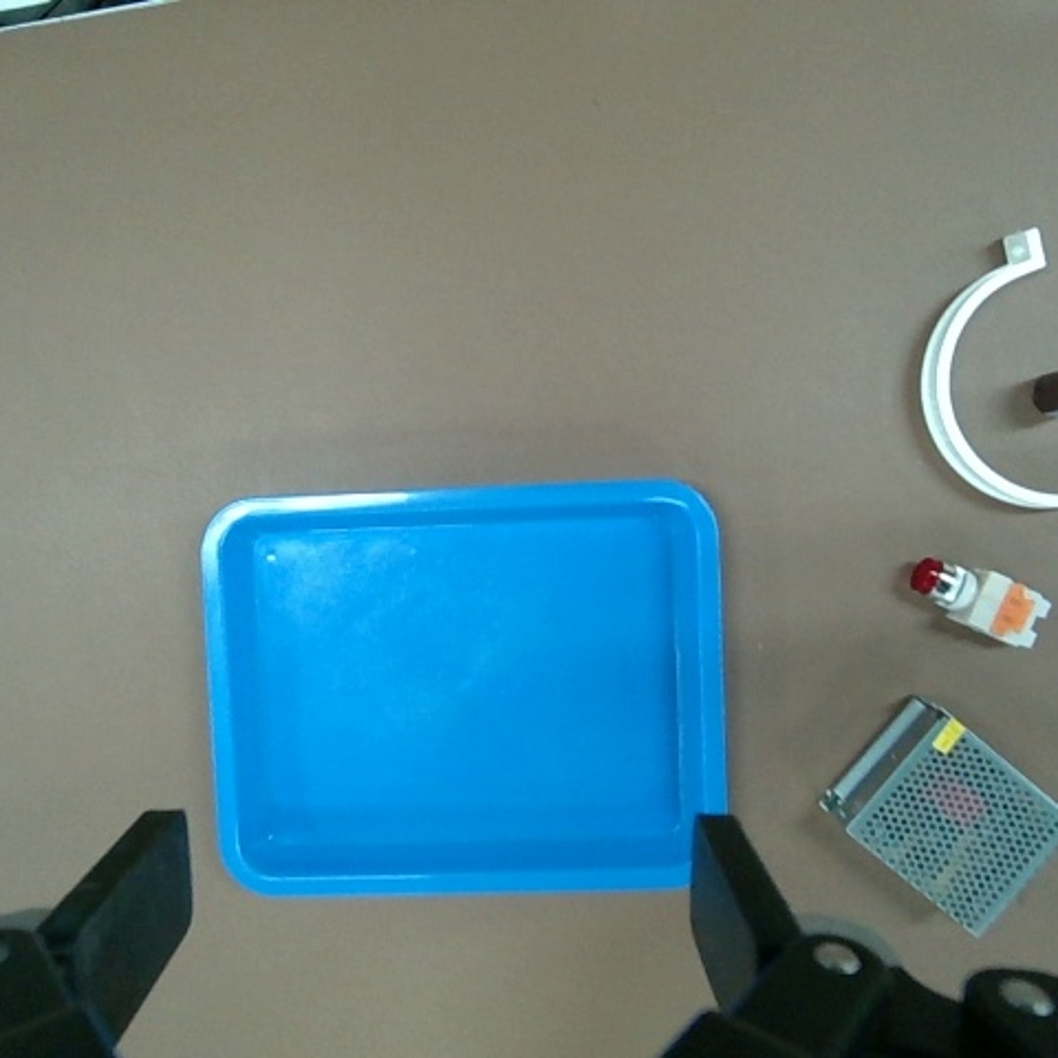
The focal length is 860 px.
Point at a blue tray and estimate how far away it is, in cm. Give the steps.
Pixel: (466, 682)
Endpoints: (213, 702), (722, 681)
Apparent span = sqrt((722 - 213)^2 + (702 - 681)^2) = 509 px
Actual span: about 33.2 cm
Depth = focal length * actual span / apparent span = 860 * 33.2 / 509 = 56.1 cm
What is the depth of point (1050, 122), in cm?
55.9
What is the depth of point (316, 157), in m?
0.576
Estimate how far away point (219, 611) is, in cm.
55.7
